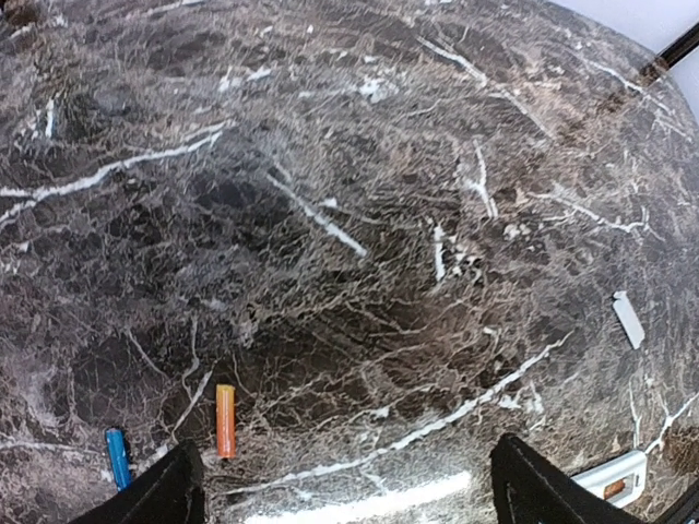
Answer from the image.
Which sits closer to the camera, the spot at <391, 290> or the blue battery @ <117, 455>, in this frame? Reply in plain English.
I'd say the blue battery @ <117, 455>.

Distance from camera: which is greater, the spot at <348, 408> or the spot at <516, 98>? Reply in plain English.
The spot at <516, 98> is the more distant one.

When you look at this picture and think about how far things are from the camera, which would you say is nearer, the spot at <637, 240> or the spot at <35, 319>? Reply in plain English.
The spot at <35, 319> is closest.

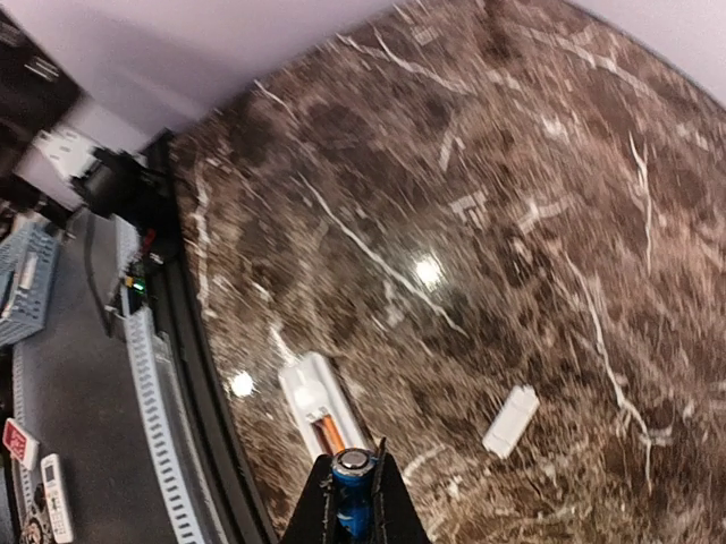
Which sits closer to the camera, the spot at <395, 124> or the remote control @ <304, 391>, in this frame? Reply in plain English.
I'd say the remote control @ <304, 391>.

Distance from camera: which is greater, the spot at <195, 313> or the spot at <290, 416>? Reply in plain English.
The spot at <195, 313> is the more distant one.

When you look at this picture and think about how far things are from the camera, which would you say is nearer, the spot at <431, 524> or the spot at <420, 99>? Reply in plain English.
The spot at <431, 524> is closest.

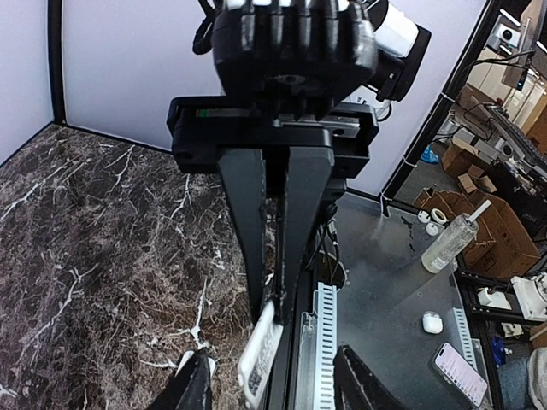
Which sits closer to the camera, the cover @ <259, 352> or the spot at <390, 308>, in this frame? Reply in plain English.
I'd say the cover @ <259, 352>.

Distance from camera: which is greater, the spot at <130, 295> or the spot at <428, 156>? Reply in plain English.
The spot at <428, 156> is the more distant one.

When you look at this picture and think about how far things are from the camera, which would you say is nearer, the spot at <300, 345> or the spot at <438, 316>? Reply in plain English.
The spot at <300, 345> is closest.

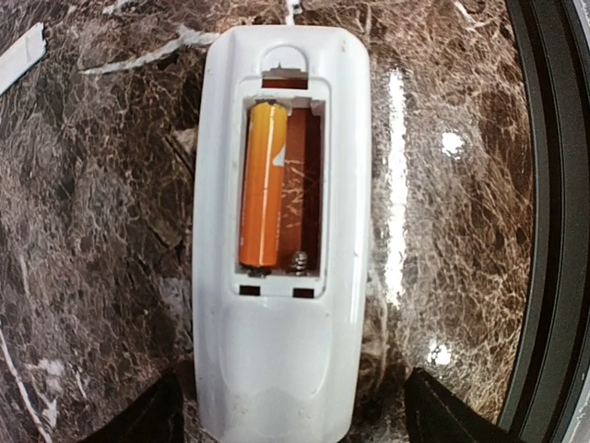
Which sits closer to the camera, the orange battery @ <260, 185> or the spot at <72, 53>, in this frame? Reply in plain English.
I'd say the orange battery @ <260, 185>.

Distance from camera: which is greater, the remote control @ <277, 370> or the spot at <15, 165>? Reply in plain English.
The spot at <15, 165> is the more distant one.

